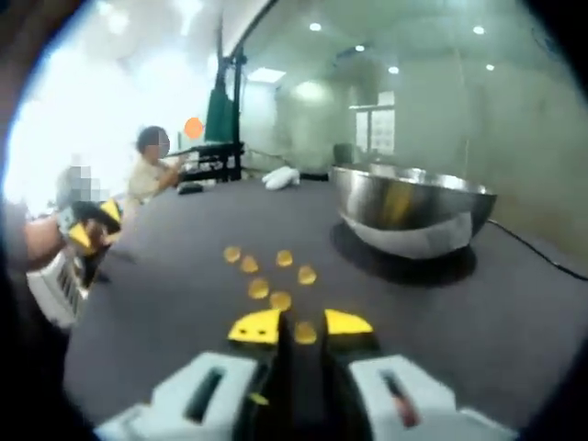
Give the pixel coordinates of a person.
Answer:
(151,169)

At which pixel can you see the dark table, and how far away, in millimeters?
(165, 304), 122 millimeters

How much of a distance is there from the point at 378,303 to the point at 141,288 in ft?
0.716

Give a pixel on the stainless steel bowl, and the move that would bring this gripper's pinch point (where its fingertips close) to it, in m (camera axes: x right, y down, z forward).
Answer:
(412, 207), offset (0.066, -0.066, -0.009)

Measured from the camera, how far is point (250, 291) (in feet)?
0.484

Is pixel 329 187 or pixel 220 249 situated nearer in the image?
pixel 220 249

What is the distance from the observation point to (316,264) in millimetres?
190

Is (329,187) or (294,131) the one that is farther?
(294,131)

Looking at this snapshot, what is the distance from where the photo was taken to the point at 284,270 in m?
0.180

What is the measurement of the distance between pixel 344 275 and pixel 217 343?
123 mm

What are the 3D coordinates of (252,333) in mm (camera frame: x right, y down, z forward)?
(-24, 53, 79)

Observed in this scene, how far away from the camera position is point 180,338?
0.311ft

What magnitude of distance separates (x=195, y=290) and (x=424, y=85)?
0.668 metres

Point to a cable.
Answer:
(534, 249)

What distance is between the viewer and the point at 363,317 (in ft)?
0.397

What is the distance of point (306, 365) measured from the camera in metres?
0.087

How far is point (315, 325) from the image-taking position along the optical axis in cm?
11.7

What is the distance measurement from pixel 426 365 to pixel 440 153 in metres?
0.525

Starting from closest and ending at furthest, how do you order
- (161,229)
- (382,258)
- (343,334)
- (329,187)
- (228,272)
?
(343,334)
(228,272)
(382,258)
(161,229)
(329,187)

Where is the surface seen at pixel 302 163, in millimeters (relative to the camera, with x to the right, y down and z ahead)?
(6, -310, 997)

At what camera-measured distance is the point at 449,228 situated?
0.368 feet
